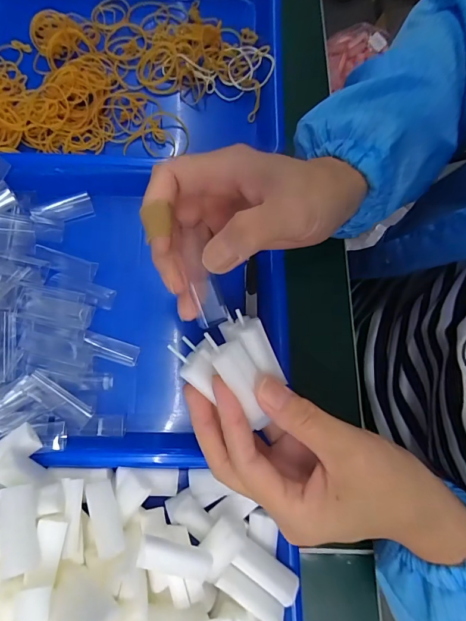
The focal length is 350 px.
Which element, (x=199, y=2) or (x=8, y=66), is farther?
(x=199, y=2)

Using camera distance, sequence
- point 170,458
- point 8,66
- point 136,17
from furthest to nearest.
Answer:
point 136,17 > point 8,66 > point 170,458

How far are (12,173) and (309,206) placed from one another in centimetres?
26.0

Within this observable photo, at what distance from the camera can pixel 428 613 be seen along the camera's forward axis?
213 mm

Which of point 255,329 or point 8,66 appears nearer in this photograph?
point 255,329

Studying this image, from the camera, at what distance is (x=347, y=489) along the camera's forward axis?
19.1cm

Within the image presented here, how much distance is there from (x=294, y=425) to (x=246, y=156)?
15.1 centimetres

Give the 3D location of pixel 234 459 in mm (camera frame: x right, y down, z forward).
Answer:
(-2, 82, 193)

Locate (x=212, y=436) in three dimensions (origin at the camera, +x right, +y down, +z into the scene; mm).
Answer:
(-15, 77, 213)

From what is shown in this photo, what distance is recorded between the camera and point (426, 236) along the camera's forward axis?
0.283 m

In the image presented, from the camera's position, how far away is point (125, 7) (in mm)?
363

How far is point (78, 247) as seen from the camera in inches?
11.90

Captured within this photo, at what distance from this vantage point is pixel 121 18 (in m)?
0.360

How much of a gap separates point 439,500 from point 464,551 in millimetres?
37

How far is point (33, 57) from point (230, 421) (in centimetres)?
40.2

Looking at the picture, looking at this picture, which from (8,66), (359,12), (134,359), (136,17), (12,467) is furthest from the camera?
(359,12)

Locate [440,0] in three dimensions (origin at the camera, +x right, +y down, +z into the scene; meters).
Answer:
(0.149, -0.231, 0.291)

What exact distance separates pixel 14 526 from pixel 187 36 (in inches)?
17.42

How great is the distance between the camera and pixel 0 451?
0.209 m

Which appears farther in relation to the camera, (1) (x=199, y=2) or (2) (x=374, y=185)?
(1) (x=199, y=2)

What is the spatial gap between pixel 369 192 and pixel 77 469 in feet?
0.904

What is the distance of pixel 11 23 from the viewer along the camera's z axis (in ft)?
1.202

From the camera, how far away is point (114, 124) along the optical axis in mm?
325
